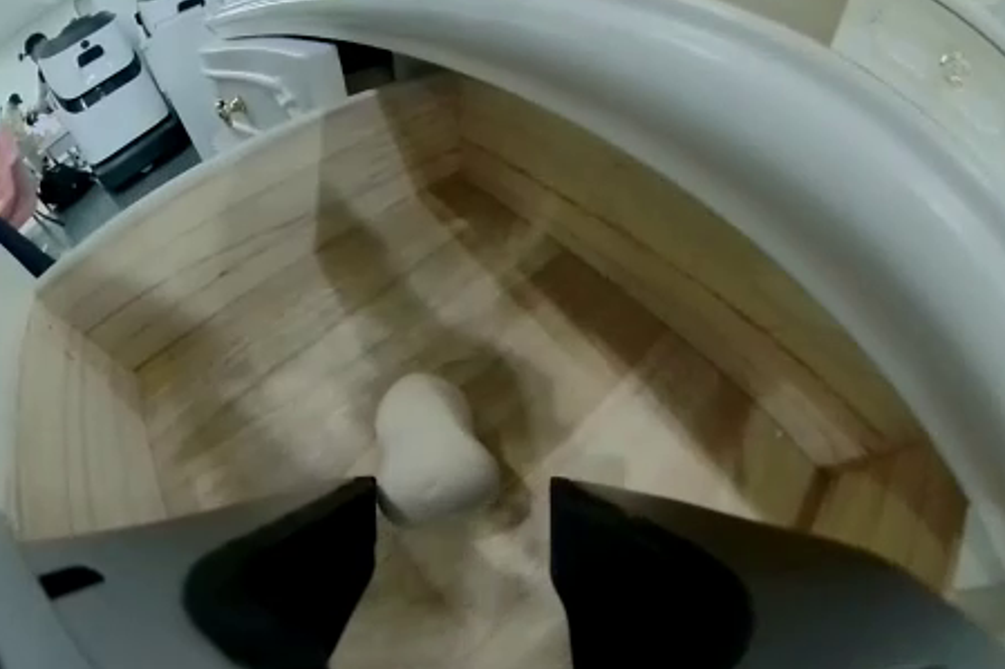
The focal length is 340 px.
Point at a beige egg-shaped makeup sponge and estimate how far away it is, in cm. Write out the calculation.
Pixel: (433, 448)
Edge pixels: (411, 375), (448, 516)
Apparent span = √((448 − 411)² + (516 − 375)²) = 146 px
Real span ≈ 4.8 cm
Distance from the camera = focal length × real span ÷ apparent span = 340 × 4.8 ÷ 146 = 11.2 cm
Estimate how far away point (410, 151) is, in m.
0.190
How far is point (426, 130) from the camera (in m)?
0.188
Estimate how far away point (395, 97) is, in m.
0.162
